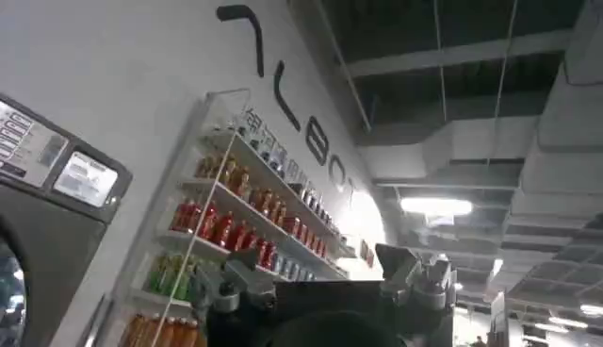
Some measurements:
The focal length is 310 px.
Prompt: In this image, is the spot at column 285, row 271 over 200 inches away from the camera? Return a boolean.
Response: False

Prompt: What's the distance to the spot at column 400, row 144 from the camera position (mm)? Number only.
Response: 4695

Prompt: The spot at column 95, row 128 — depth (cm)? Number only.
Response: 153.6

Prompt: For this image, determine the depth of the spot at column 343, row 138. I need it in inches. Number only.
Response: 178.7

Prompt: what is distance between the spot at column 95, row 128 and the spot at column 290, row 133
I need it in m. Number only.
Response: 1.902

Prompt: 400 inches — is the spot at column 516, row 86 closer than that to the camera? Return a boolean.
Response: True

